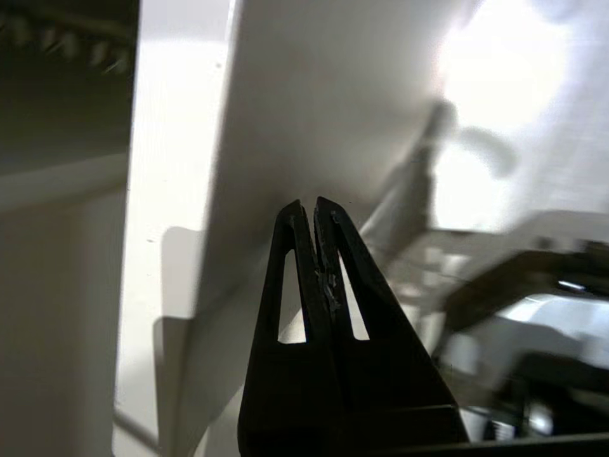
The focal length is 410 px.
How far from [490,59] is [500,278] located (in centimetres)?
39.2

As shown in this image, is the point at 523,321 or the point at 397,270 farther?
the point at 397,270

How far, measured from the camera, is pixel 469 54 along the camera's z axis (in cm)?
77.0

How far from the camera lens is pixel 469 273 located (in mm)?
906

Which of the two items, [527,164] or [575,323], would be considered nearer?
[575,323]

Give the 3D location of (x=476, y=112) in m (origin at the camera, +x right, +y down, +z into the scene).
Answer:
(0.322, -0.219, 0.795)

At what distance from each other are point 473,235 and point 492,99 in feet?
0.895

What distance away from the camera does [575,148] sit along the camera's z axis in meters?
0.758

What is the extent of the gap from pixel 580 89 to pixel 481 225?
0.955 ft

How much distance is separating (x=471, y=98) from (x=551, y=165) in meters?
0.193

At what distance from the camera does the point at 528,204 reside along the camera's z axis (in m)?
0.821

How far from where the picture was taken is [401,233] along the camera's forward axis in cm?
93.1

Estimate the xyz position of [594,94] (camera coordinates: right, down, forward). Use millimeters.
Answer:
(488, -227, 720)

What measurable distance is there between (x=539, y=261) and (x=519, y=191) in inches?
6.44

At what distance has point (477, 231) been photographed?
875 millimetres

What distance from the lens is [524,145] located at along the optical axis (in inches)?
30.91

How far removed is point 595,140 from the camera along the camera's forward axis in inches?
29.18

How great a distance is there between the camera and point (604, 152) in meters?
0.743

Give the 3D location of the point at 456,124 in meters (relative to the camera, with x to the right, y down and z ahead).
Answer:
(0.291, -0.201, 0.817)

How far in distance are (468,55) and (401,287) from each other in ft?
1.624
